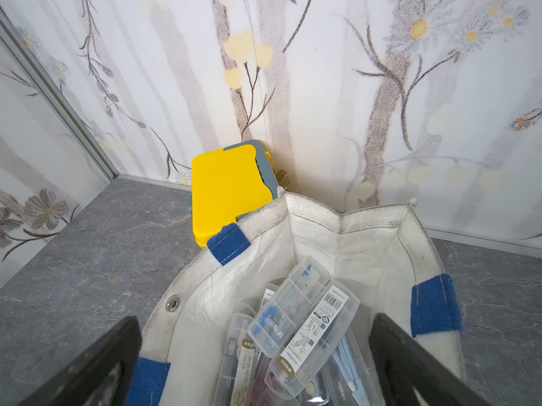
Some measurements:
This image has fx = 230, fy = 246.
Operator: Tell me the along-axis distance from the gripper's tips to the yellow lidded box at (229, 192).
Robot: 31.1 cm.
Operator: For alignment with the yellow lidded box, what lateral step should the arm take?
Robot: Left 3.9 cm.
